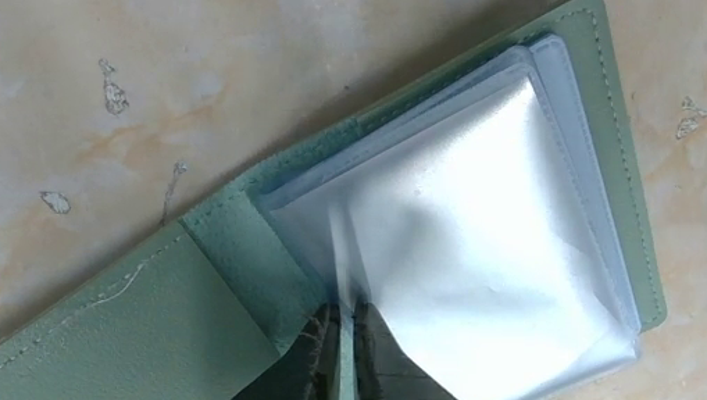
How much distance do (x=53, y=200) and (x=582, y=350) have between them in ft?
0.434

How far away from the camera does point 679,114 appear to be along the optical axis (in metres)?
0.173

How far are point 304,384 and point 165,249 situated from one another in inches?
2.00

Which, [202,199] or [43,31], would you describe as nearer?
[43,31]

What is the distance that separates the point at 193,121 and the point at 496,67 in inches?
2.46

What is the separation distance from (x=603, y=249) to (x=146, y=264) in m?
0.107

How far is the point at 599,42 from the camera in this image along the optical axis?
0.432ft

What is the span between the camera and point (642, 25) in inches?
6.23

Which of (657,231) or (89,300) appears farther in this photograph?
(657,231)

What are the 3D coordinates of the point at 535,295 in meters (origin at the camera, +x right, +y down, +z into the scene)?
(0.045, 0.023, 0.147)

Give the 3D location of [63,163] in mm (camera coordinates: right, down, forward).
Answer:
(-58, -7, 118)

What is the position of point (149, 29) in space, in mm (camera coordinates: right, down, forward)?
(-39, -33, 117)

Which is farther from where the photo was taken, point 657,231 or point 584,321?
point 657,231

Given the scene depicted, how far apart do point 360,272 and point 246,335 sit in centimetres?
3.0

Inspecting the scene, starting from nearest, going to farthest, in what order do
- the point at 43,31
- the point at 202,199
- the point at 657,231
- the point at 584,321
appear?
the point at 43,31 < the point at 202,199 < the point at 584,321 < the point at 657,231

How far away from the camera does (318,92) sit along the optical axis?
5.23 inches

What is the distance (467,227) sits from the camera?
136mm

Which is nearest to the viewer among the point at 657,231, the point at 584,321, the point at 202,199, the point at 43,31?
the point at 43,31

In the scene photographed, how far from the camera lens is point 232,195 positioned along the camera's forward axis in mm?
129

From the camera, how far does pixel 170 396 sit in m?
0.133

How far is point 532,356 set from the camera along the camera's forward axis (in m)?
0.155

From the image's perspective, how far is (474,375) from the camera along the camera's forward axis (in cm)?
15.6

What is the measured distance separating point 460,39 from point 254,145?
53mm
